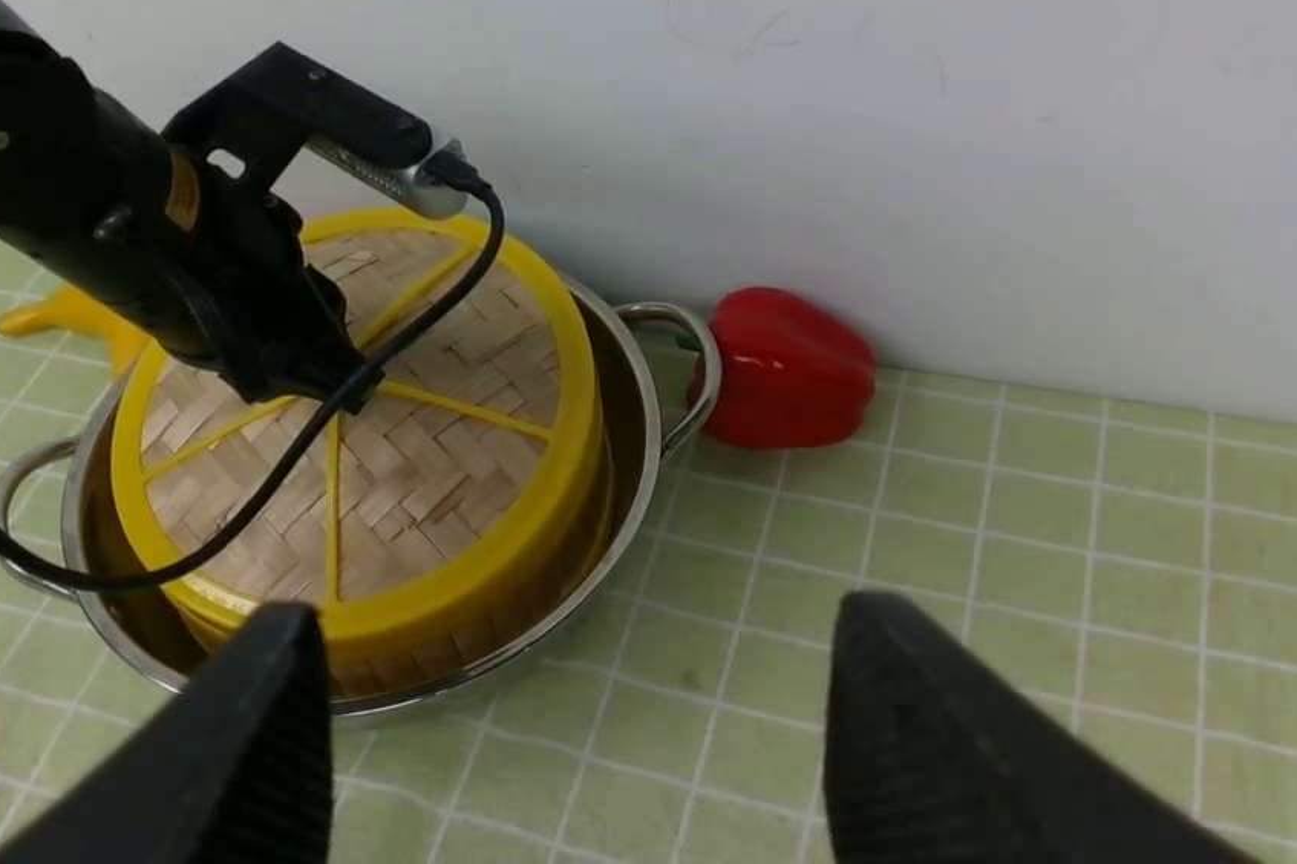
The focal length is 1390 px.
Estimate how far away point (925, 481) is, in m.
0.68
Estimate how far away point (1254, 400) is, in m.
0.67
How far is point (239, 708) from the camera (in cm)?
9.5
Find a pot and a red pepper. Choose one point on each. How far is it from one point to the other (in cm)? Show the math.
Pot: pixel (138, 624), depth ≈ 60.9 cm
Red pepper: pixel (798, 363), depth ≈ 66.3 cm
Difference in the image plane ≈ 32.0 cm
Depth difference = 66.3 − 60.9 = 5.4 cm
Straight-line distance = √(difference in the image plane² + depth difference²) = √(32.0² + 5.4²) = 32.5 cm
